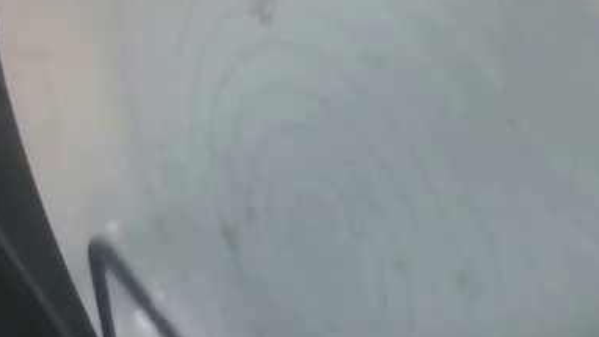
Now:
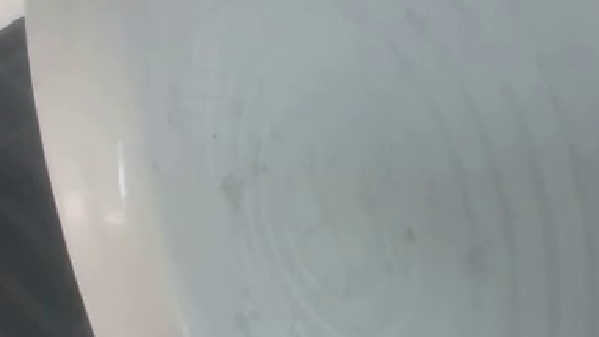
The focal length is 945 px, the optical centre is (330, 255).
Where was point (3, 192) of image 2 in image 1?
out of view
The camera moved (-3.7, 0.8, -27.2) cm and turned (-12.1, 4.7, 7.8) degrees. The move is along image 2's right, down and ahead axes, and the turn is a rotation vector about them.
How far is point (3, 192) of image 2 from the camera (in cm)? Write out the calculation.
Same point in image 1: out of view, so can't triangulate
Depth by eye ≈ 54.8 cm
